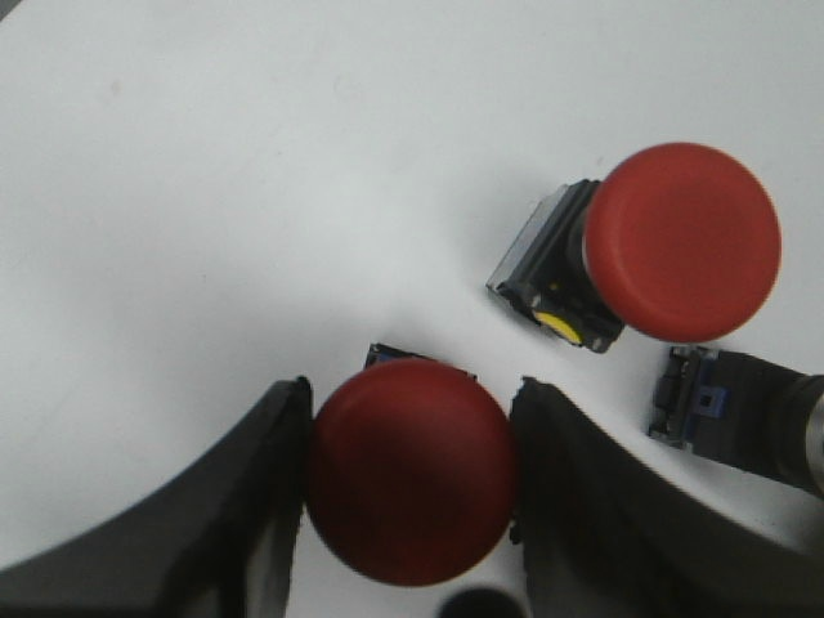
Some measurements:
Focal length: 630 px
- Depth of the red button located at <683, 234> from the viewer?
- The distance between the camera and the red button located at <683, 234> comes out to 11.9 cm.
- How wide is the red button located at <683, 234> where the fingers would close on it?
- The red button located at <683, 234> has a width of 3.8 cm.
